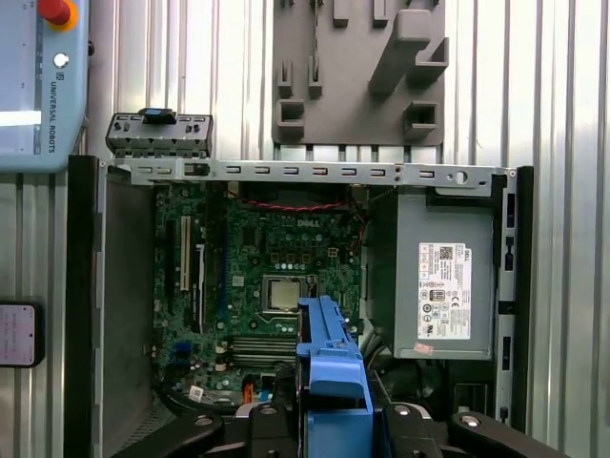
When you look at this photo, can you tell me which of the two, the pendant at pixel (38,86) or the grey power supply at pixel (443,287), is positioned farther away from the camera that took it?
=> the pendant
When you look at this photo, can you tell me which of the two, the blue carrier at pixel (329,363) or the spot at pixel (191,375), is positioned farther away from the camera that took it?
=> the spot at pixel (191,375)
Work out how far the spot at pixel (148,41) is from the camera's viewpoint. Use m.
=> That's 0.461 metres.
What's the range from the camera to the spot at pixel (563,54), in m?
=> About 0.459 metres from the camera.
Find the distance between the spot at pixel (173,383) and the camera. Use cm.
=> The camera is 43.3 centimetres from the spot at pixel (173,383).
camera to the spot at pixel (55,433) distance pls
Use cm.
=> 46.5 centimetres from the camera.
